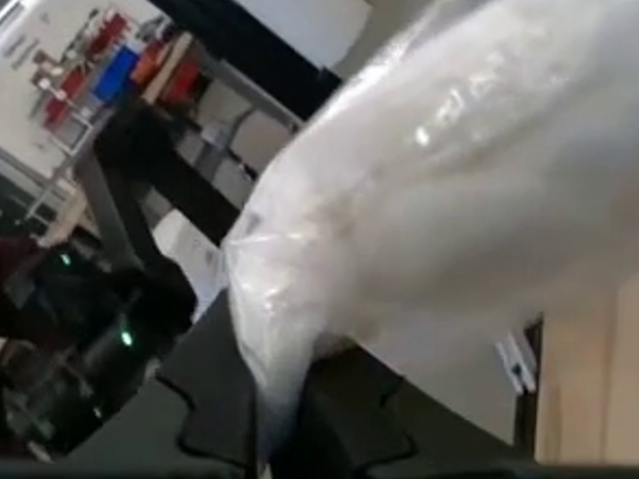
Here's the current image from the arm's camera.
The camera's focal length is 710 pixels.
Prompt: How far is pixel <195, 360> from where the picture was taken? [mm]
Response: approximately 79 mm

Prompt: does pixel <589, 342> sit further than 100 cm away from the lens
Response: nope

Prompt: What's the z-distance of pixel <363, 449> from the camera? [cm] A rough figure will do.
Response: approximately 6 cm

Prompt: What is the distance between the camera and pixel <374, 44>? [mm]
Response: approximately 4036 mm

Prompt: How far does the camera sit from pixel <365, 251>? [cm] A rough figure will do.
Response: approximately 9 cm

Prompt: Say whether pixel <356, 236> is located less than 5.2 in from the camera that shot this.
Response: yep

